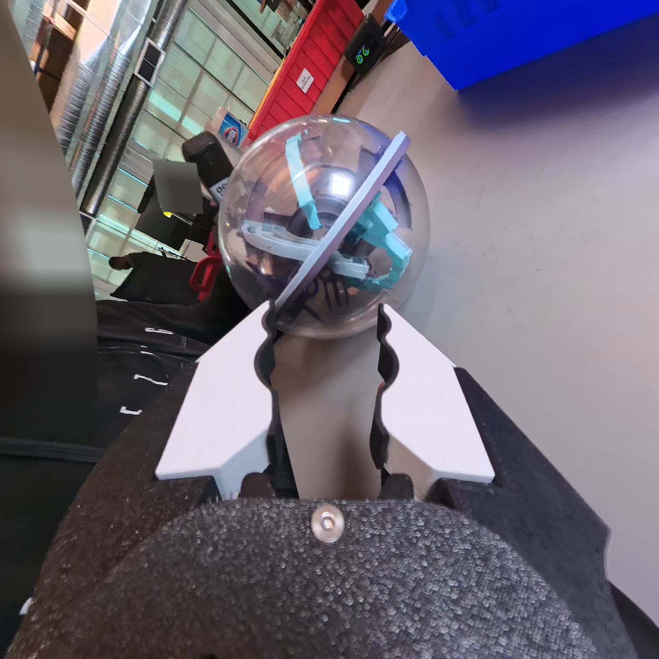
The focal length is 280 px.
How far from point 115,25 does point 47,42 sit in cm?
99.3

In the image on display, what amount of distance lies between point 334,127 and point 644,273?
6.58 inches

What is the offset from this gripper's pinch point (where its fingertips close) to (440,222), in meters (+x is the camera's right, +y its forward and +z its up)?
(0.097, 0.089, 0.079)

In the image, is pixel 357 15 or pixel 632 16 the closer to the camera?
pixel 632 16

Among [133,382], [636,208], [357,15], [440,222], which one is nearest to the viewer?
[636,208]

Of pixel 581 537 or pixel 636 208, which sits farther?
pixel 636 208

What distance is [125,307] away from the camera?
0.39m

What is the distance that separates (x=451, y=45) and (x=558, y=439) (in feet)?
1.11

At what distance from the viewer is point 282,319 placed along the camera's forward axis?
162 millimetres

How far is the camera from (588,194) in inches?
6.16

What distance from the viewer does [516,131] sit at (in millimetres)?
216

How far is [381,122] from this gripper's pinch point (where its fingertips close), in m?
0.44

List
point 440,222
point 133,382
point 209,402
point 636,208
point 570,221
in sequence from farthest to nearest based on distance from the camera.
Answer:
point 133,382, point 440,222, point 570,221, point 636,208, point 209,402

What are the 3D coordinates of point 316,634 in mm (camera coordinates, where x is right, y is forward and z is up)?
(-2, 38, -42)

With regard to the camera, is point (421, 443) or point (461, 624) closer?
point (461, 624)

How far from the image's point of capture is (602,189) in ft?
0.50

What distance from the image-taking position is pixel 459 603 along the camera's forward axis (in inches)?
1.61

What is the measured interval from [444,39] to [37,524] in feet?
1.63

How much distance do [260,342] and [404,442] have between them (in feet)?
0.20

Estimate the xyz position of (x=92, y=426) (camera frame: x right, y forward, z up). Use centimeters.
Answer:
(-19.8, 23.1, -8.1)

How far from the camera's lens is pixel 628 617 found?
0.09 m

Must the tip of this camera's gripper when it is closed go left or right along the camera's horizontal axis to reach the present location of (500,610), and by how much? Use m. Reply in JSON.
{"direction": "right", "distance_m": 0.025}

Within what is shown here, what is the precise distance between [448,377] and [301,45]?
2.985ft

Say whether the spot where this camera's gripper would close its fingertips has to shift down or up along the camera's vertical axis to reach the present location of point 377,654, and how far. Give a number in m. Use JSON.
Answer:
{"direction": "down", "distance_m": 0.058}

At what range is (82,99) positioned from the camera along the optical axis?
4145 mm

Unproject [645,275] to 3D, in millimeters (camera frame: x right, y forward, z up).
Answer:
(142, 124, 24)

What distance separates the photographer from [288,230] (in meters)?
0.15
